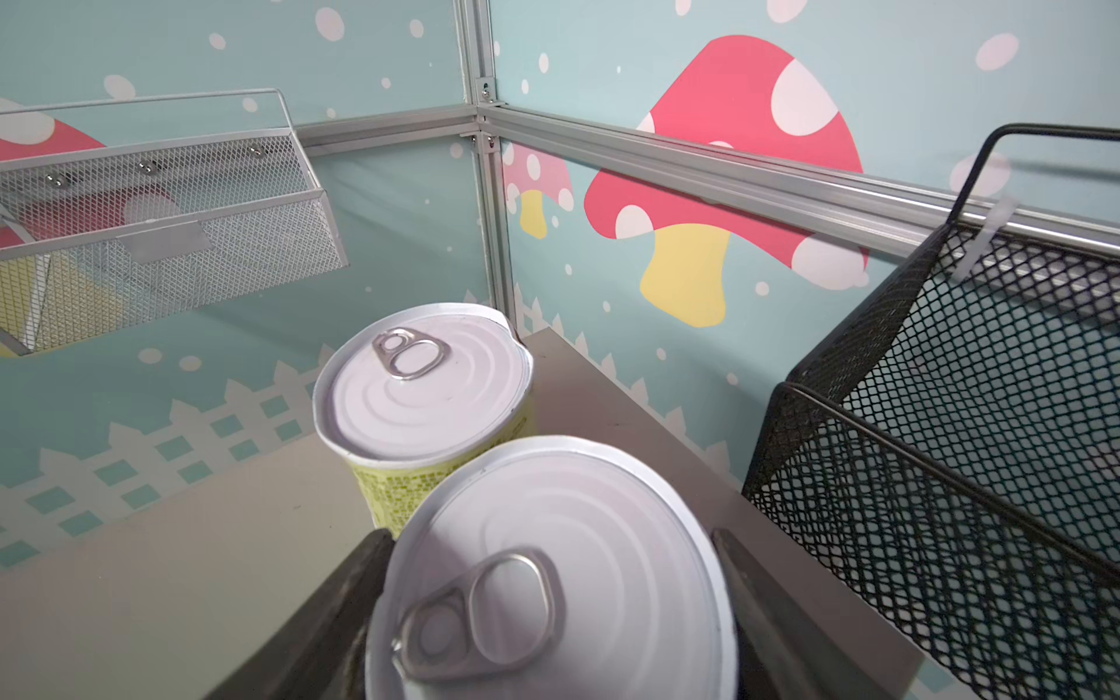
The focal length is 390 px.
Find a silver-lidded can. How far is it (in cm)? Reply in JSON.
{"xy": [557, 591], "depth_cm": 8.4}
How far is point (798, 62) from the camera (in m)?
0.264
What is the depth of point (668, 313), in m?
0.433
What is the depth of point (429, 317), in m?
0.163
